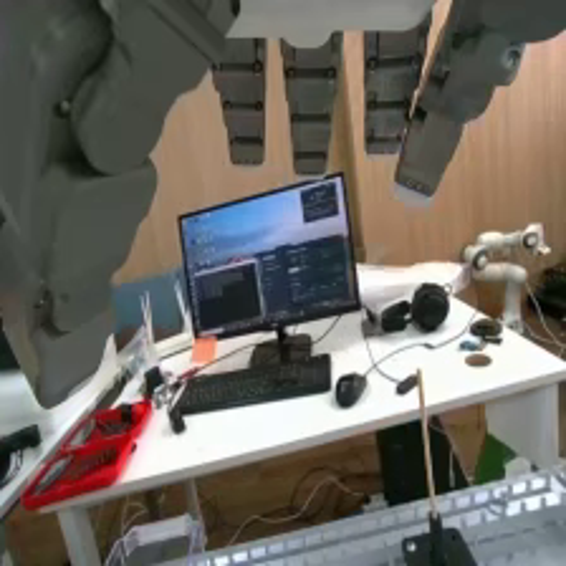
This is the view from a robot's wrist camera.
**Looking at this photo, what's the depth of pixel (x=173, y=380)?
(a) 74.3 cm
(b) 112.5 cm**
b

**What's the as-the-crow-flies distance from pixel (x=317, y=286) to pixel (x=251, y=408)?
(a) 270.7 cm
(b) 68.9 cm
(c) 34.7 cm
(d) 136.6 cm**
c

**farther from camera: pixel (x=458, y=448) or pixel (x=367, y=205)?
(a) pixel (x=458, y=448)
(b) pixel (x=367, y=205)**
b

**Depth-wise, pixel (x=317, y=286) or pixel (x=526, y=423): which comes first?
(a) pixel (x=526, y=423)
(b) pixel (x=317, y=286)**
a

**Tell me the distance from the viewpoint to pixel (x=251, y=408).
(a) 89.6 cm
(b) 178.2 cm
(c) 126.3 cm
(d) 251.4 cm**
a

**Report the depth value at pixel (x=496, y=248).
(a) 112.1 cm
(b) 51.9 cm
(c) 242.1 cm
(d) 24.0 cm**
c

